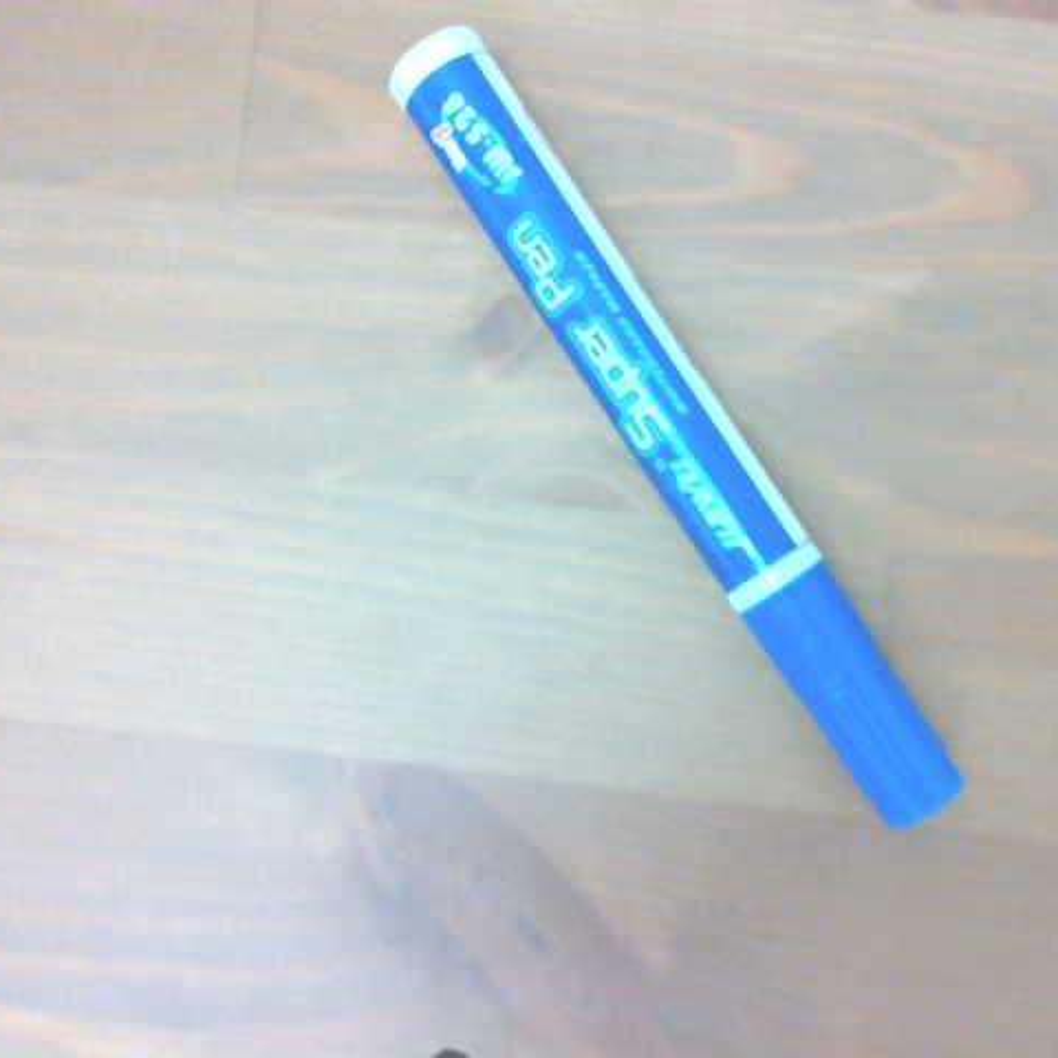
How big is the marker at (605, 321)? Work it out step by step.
Real span ≈ 14.6 cm
Edge pixels: (420, 42), (930, 812)
Span in the image = √((930 − 420)² + (812 − 42)²) = 924 px
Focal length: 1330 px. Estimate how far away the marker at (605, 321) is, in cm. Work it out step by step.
Distance from the camera = focal length × real span ÷ span in the image = 1330 × 14.6 ÷ 924 = 21.0 cm
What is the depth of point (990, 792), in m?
0.218
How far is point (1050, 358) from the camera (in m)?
0.225
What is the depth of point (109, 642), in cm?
22.4
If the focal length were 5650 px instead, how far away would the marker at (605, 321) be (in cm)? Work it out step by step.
Distance from the camera = focal length × real span ÷ span in the image = 5650 × 14.6 ÷ 924 = 89.3 cm
